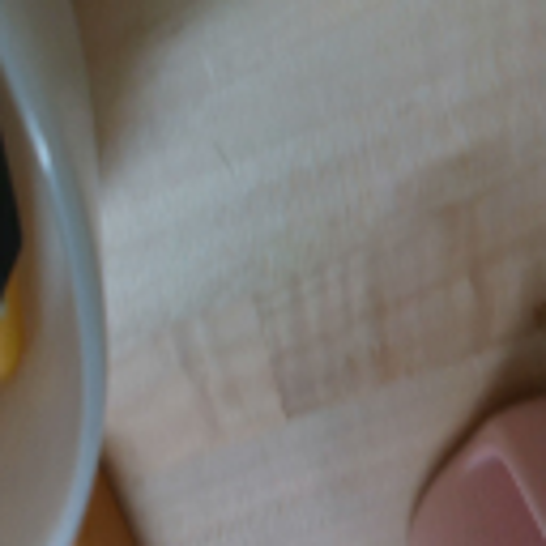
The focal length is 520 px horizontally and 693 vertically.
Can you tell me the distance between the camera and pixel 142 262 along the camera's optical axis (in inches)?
4.45

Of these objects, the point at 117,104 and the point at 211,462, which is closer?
the point at 117,104

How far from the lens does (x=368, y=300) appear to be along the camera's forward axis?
0.122m

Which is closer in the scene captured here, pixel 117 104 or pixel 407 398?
pixel 117 104

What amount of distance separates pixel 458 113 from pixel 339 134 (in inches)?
0.94

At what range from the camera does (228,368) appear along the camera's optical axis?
128 millimetres

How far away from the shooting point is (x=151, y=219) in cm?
10.9

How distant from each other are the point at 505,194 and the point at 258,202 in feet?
0.173

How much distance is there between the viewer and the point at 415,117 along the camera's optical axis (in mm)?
105

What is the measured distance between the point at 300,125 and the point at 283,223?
16 mm

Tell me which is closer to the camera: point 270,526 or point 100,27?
point 100,27

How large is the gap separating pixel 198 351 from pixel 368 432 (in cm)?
4.9

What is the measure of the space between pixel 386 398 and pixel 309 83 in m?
0.065

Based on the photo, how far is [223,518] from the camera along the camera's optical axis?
14.9 cm

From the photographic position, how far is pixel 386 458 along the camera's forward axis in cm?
14.3

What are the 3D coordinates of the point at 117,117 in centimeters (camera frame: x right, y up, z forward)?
(-3.0, 2.2, 10.1)

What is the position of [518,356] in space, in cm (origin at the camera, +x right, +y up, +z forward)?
(6.0, -1.6, 13.1)

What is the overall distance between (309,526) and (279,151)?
0.087m

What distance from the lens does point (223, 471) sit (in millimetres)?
142

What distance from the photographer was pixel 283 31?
0.315 feet

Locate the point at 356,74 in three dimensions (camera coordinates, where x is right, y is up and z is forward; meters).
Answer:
(0.016, 0.028, 0.100)
